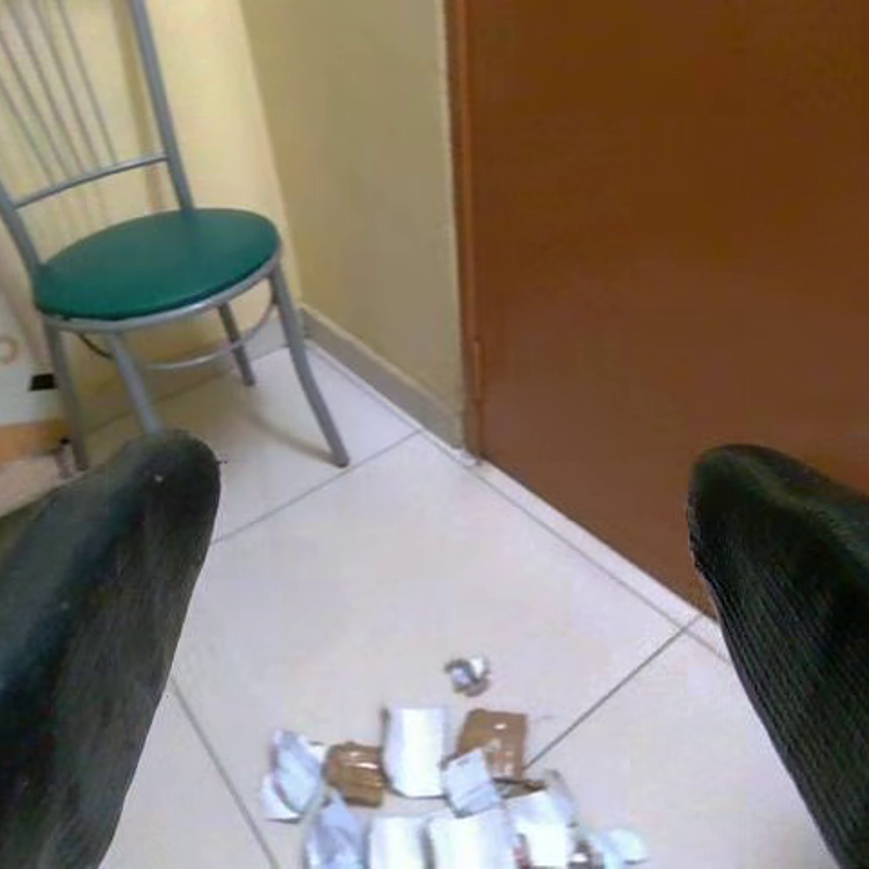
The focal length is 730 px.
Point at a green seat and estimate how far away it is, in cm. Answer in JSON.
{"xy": [154, 263], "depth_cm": 98.7}
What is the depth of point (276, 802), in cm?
81.8
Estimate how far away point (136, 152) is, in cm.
122.9
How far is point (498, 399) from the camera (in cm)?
109.6
